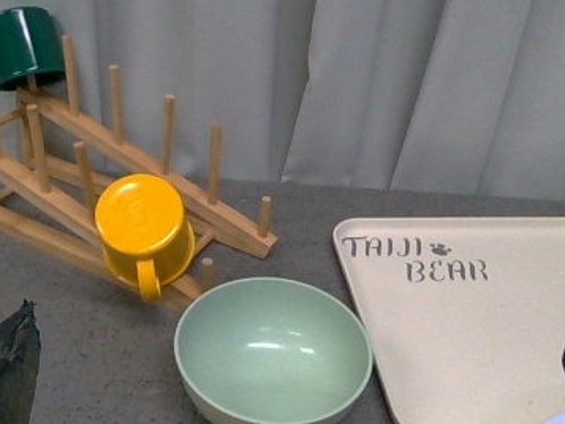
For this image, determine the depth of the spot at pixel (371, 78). 66.8 centimetres.
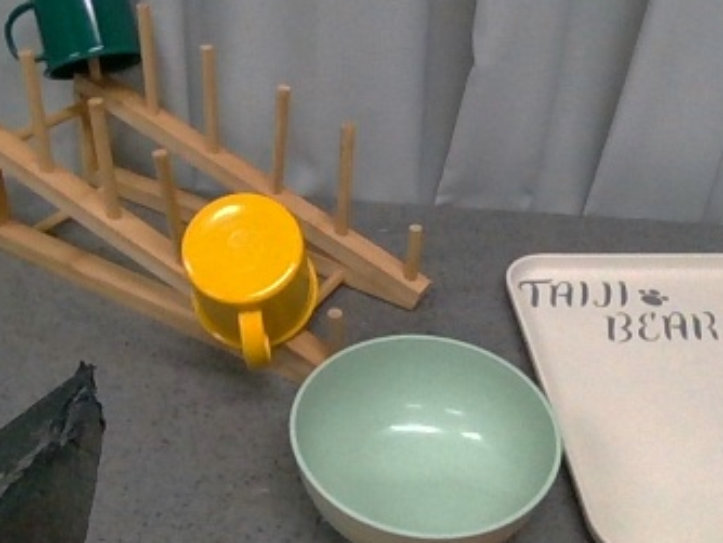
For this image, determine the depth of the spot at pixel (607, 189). 71.0 centimetres.
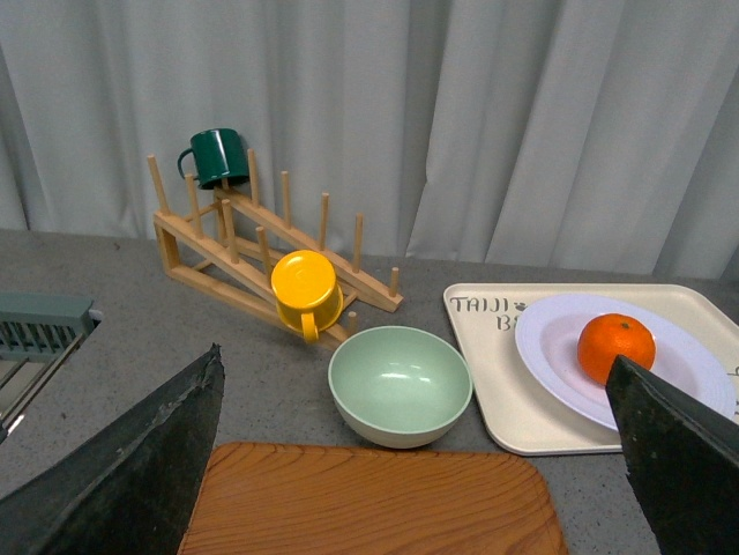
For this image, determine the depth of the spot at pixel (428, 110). 61.6 centimetres.
